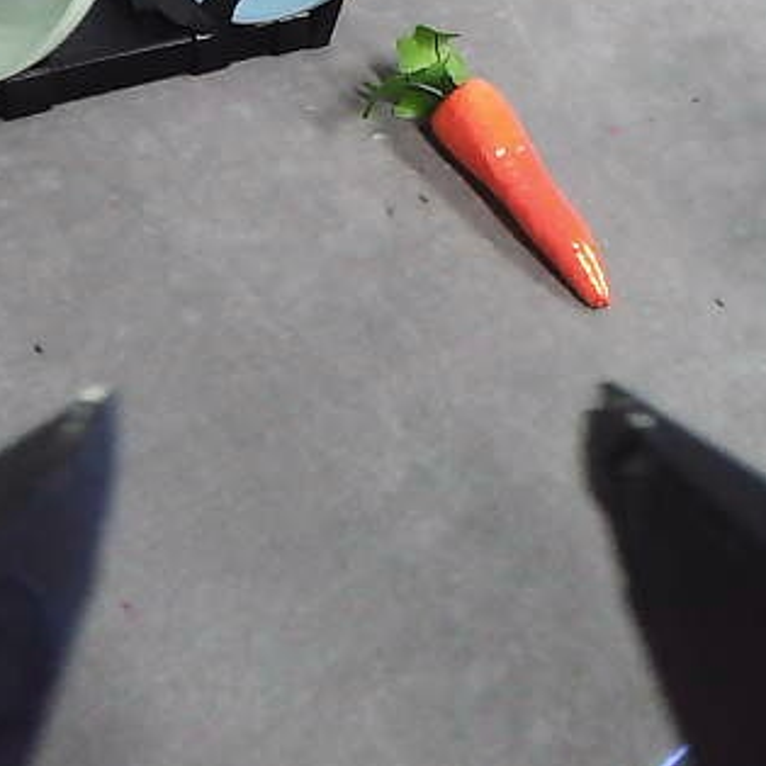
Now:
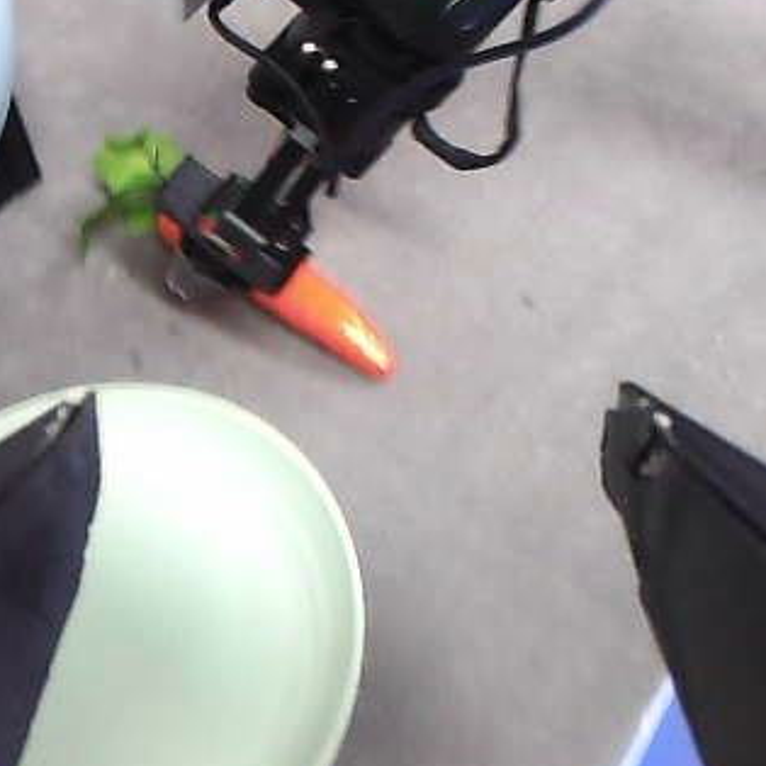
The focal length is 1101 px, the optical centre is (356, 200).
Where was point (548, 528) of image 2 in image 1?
hidden
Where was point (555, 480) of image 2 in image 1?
[726, 440]
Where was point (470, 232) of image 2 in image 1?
[680, 232]
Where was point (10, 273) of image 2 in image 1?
[291, 101]
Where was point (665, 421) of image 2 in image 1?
on the gripper
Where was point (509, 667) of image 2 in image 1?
hidden
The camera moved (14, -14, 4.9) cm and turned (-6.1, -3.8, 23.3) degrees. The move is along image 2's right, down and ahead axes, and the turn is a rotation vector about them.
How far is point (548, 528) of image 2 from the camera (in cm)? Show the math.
Same point in image 1: hidden, so can't triangulate
Depth ≈ 43.9 cm
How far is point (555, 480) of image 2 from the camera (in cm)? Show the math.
Same point in image 1: (726, 440)
Lens distortion: small
With the camera's turn undone = (726, 440) rotated by (6.1, 3.8, -23.3) degrees = (846, 145)
Parallax in y = 145 − 480 = -335 px
Pixels from centre = 145 − 200 = -55 px
Depth = (focal length × move down − pixels from centre × move ahead) ÷ parallax = (1101 × (-14) − (-55) × 4.9) ÷ (-335) = (-15414 − (-269.5)) ÷ (-335) = -15144.5 ÷ (-335) = 45.2 cm
